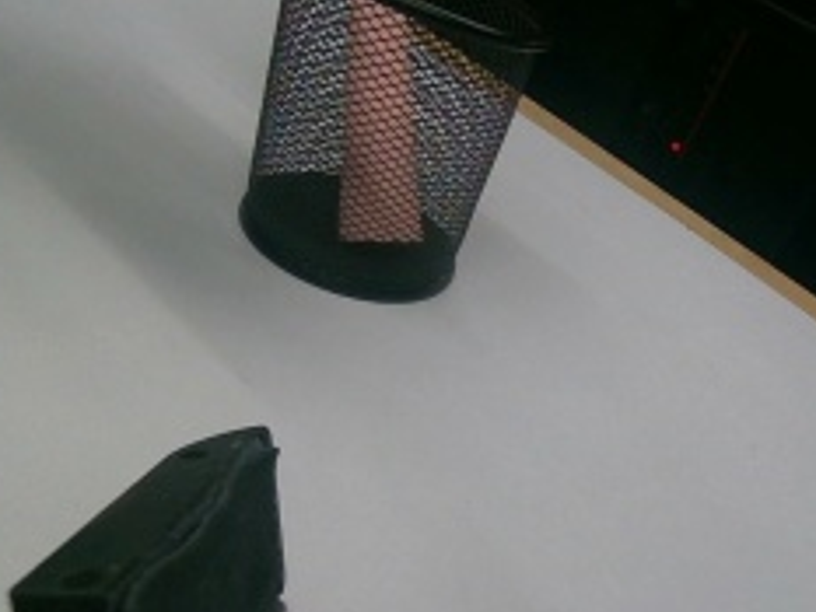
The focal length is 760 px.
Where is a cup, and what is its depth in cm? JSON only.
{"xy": [383, 145], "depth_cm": 23.8}
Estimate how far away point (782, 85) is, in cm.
167.6
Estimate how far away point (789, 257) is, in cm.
171.4
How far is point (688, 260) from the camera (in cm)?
42.7
